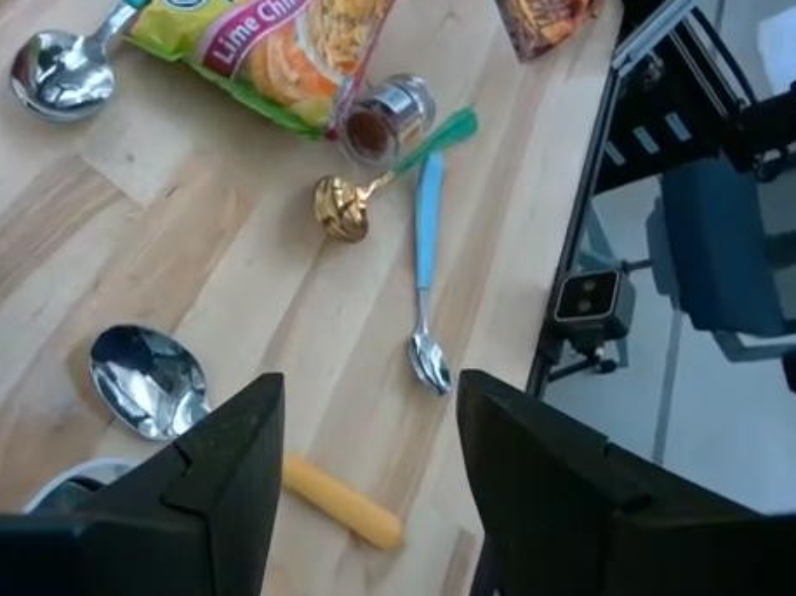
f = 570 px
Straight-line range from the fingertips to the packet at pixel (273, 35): 223 mm.
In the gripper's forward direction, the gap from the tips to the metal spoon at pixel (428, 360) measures 198 mm.
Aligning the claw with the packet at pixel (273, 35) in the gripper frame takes 35 mm left and 81 mm up.
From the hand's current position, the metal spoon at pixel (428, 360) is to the right.
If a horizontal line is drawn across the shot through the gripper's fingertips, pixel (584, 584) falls below it.
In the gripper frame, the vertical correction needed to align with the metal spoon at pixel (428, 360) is 92 mm down.
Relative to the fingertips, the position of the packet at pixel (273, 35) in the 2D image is higher.
